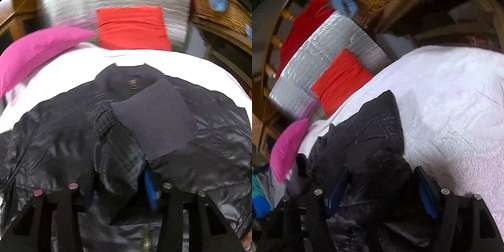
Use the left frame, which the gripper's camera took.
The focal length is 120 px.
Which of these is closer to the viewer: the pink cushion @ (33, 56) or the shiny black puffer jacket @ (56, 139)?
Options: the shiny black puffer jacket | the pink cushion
the shiny black puffer jacket
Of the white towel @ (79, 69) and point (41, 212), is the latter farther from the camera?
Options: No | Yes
No
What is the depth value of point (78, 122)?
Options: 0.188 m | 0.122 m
0.188 m
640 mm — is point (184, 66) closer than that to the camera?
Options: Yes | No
Yes
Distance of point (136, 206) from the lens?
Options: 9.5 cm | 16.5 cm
9.5 cm
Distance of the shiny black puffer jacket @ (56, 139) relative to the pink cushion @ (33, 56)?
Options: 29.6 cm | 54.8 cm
29.6 cm
